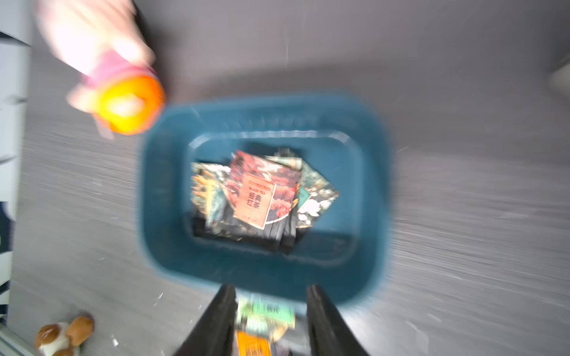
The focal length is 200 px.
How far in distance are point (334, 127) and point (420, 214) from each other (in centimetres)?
11.8

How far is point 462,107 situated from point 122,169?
458 mm

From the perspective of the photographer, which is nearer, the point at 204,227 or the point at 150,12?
the point at 204,227

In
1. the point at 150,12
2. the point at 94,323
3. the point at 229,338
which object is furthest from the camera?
the point at 94,323

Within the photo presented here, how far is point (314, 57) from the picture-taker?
233 millimetres

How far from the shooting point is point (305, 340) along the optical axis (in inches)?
8.64

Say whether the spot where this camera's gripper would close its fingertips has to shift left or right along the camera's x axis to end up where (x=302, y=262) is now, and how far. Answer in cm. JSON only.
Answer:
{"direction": "right", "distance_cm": 2.7}

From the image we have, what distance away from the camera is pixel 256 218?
0.751ft

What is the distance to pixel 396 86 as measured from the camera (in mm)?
206

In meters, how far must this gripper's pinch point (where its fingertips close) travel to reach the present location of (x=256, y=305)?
0.163

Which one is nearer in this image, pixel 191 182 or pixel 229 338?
pixel 229 338

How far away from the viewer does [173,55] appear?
0.298 m

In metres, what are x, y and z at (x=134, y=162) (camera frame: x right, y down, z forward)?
(-0.230, -0.025, 0.322)

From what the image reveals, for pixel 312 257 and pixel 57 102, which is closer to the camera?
pixel 312 257

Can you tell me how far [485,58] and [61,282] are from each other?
27.67 inches

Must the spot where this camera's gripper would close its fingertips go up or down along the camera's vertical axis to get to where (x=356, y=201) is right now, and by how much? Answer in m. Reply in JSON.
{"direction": "up", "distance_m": 0.028}

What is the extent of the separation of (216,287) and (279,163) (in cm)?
13.4

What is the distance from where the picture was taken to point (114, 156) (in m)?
0.338

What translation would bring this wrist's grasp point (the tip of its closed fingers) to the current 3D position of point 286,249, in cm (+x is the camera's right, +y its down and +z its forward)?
(1.0, 2.6, 13.6)

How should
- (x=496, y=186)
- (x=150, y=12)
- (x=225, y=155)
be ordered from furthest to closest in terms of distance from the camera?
(x=150, y=12), (x=225, y=155), (x=496, y=186)

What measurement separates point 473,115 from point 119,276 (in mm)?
516

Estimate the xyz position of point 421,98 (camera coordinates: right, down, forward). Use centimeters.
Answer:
(14.4, -7.5, 19.9)

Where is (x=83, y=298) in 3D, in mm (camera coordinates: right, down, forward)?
(-354, 205, 363)

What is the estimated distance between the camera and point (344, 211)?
0.715ft

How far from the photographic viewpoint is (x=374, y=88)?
21.2cm

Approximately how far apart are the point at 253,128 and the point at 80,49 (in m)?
0.224

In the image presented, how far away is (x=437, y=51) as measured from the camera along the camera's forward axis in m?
0.195
